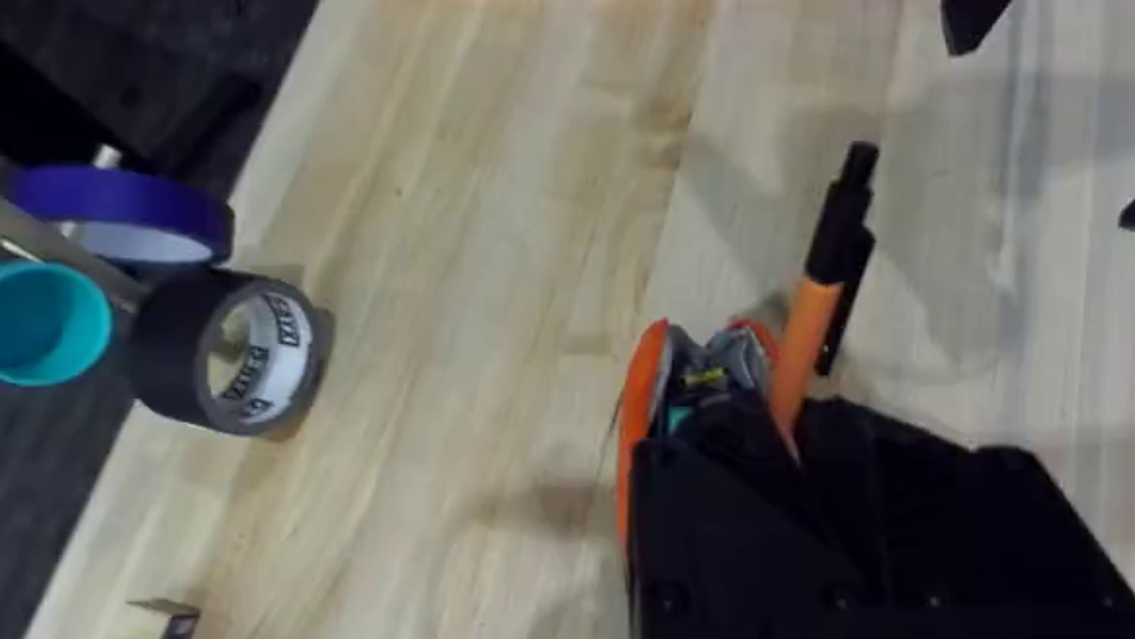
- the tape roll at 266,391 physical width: 4 inches
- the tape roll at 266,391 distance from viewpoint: 18 inches
